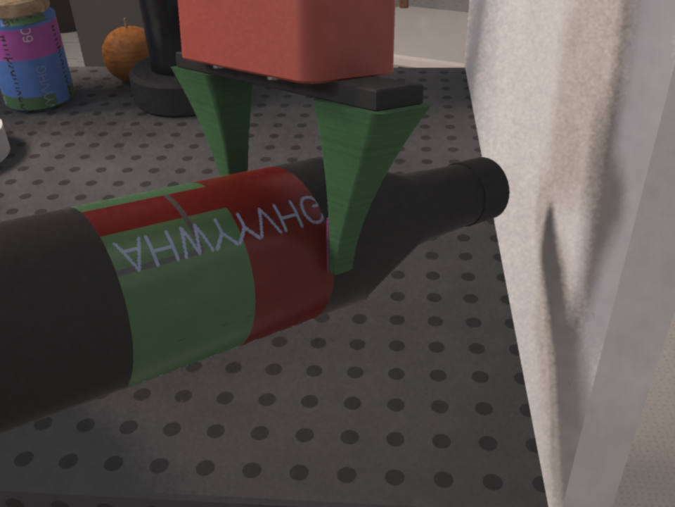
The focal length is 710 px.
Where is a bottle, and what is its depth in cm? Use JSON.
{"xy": [199, 272], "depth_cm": 21.5}
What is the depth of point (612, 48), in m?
0.240
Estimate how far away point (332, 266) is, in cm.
24.2
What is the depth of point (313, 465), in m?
0.342
